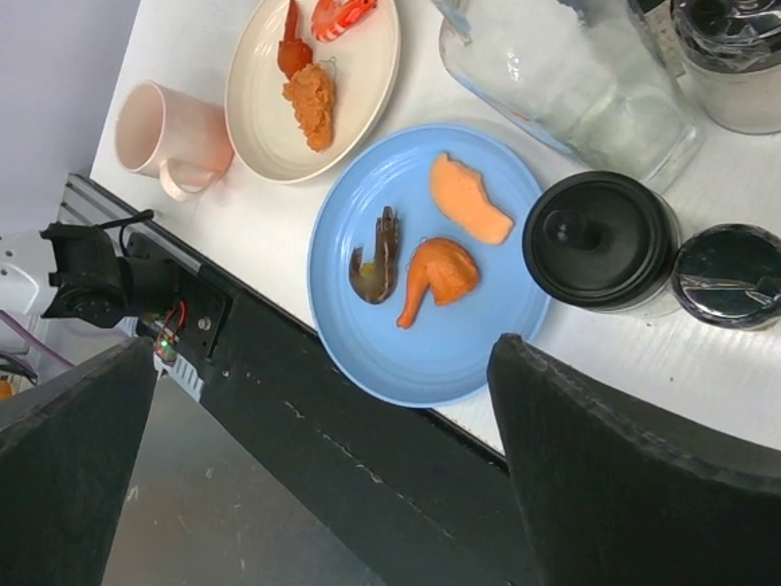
If the robot exchanged the positions of the pink mug and the black-lidded jar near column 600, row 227, would the black-lidded jar appear on the right or left of the pink mug? Format: JSON
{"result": "left"}

Dragging the pink mug to the right in the image: toward the centre or away from the centre? Format: JSON
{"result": "toward the centre"}

If the camera rolled a full turn around its lens axis, which side of the image would the black-lidded jar be on, right or left? Format: JSON
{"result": "right"}

Is the cream plate near column 269, row 142 neither right of the centre nor in the exact middle of the photo? Format: JSON
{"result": "yes"}

